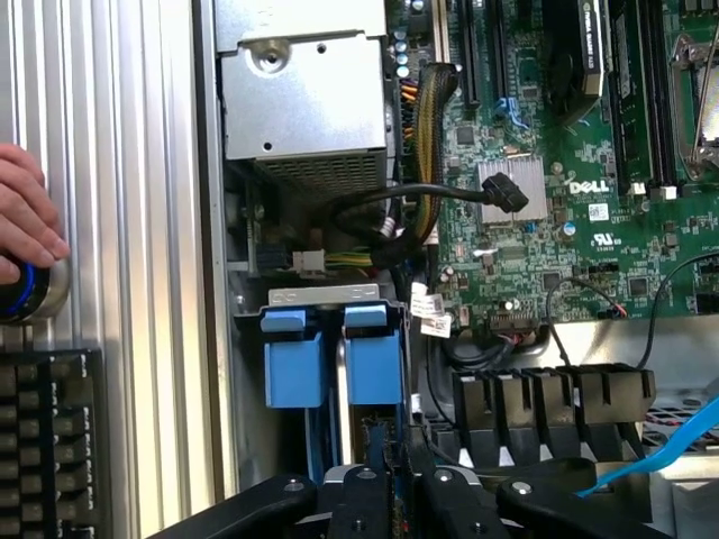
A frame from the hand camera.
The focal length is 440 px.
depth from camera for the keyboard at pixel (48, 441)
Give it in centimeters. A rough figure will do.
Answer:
Close to 30 cm.
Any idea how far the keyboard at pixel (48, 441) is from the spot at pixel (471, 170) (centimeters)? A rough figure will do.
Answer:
Estimated: 35 cm.
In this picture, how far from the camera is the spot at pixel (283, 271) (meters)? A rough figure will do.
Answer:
0.21 m.
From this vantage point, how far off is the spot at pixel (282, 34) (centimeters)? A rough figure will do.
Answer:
Depth: 17 cm.
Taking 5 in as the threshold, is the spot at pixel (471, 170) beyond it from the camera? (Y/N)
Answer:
Y
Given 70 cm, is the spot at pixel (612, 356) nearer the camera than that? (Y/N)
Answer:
Y
